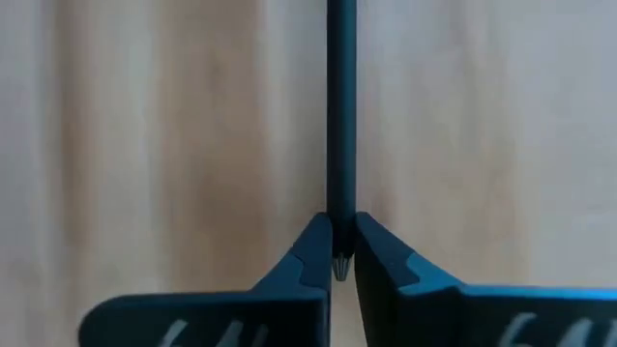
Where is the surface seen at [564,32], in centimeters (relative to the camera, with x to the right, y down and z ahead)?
(8.8, -4.8, 10.5)

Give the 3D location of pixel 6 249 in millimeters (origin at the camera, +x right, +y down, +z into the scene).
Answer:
(-122, 31, 128)

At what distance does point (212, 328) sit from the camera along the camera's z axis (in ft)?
0.119

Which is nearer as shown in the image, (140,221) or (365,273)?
(365,273)

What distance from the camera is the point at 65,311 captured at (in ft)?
0.412

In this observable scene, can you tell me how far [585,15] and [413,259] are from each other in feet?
0.349

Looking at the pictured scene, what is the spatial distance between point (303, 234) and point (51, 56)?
0.409 ft

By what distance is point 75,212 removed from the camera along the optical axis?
12.5 cm

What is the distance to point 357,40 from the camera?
4.42 inches

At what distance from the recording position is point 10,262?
0.128 m

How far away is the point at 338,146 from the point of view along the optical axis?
0.337 feet

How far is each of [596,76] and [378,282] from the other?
4.18 inches

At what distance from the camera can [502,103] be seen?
0.107m

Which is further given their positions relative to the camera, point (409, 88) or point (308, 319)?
point (409, 88)

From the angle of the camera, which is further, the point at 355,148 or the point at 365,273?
the point at 355,148

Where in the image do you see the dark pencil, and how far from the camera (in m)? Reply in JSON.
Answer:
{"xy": [340, 115], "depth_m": 0.102}

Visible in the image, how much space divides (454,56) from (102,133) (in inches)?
5.32

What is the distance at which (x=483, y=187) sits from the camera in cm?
10.8
